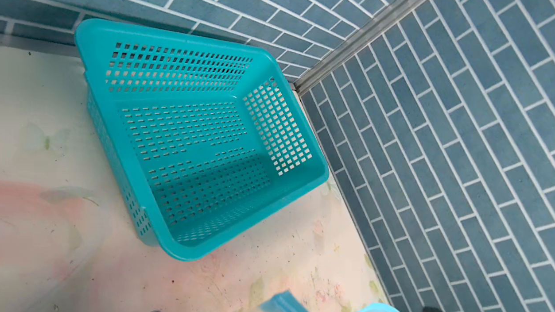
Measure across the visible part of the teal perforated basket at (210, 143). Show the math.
Real size ≈ 26.3 cm
Edge pixels: (162, 30), (245, 230)
Apparent size = sqrt((245 - 162)^2 + (230 - 30)^2) = 217 px
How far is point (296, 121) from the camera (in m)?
0.570
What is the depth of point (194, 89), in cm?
50.8
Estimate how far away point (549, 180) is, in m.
0.593
